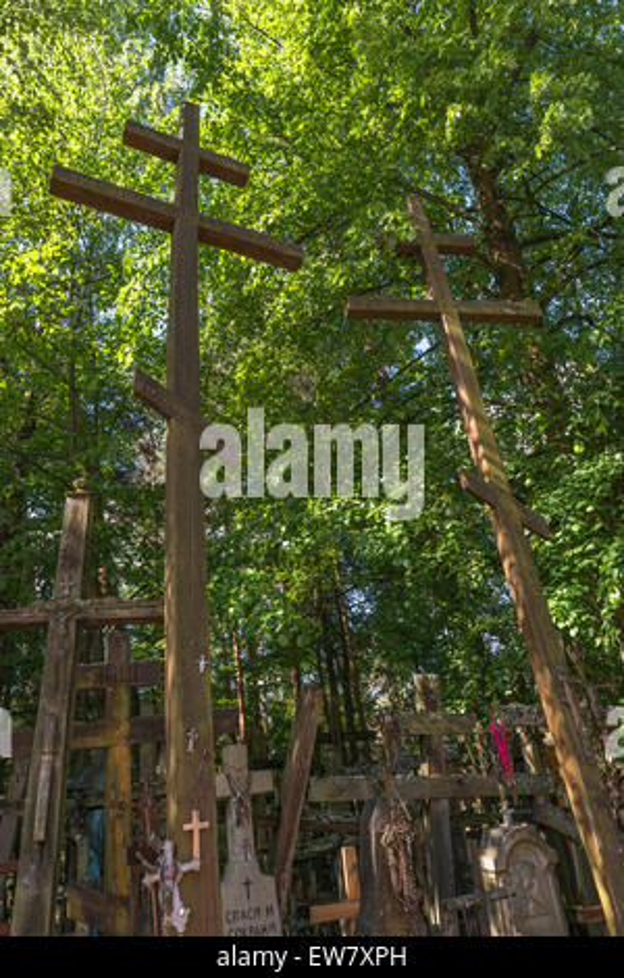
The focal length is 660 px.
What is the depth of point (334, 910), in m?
4.449
